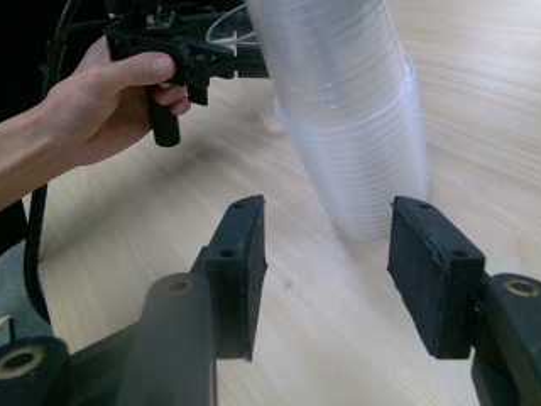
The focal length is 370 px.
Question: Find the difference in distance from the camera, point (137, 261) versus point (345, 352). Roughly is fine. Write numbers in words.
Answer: One hundred fifteen millimetres.

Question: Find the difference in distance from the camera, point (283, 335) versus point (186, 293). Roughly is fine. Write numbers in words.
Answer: One hundred forty-three millimetres.

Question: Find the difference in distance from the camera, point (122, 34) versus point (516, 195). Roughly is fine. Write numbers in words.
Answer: Fifty-seven millimetres.

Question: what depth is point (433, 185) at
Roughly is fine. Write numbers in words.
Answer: Two hundred thirty-three millimetres.

